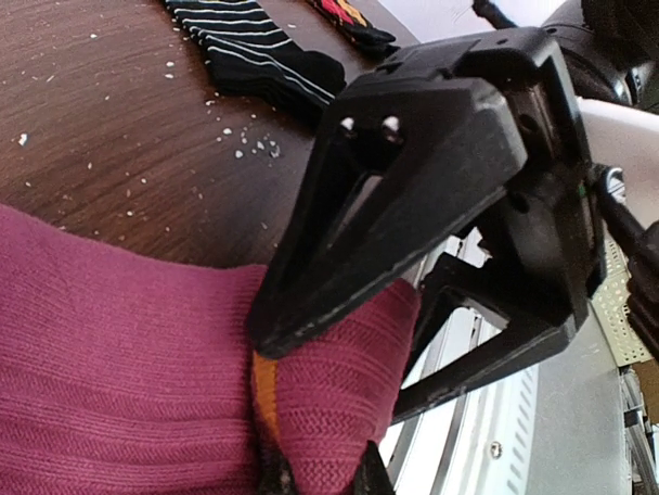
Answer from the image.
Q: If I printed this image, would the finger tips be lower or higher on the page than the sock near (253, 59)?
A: lower
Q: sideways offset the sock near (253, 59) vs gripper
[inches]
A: 1.6 in left
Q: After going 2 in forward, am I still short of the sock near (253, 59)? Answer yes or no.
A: yes
